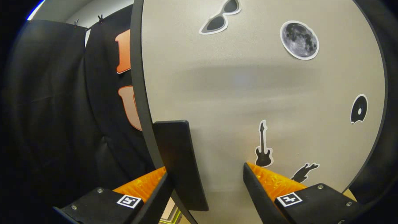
distance from camera to the spot at pixel x=135, y=172 - 80.2 cm
the spot at pixel x=234, y=129 distance from lens - 13.2 cm
the spot at pixel x=115, y=34 → the spot at pixel x=234, y=129 length - 91.2 cm
distance from the spot at pixel x=128, y=170 to the spot at pixel x=135, y=172 - 4.8 cm
more remote of the spot at pixel x=97, y=57 and the spot at pixel x=128, y=170 - the spot at pixel x=128, y=170
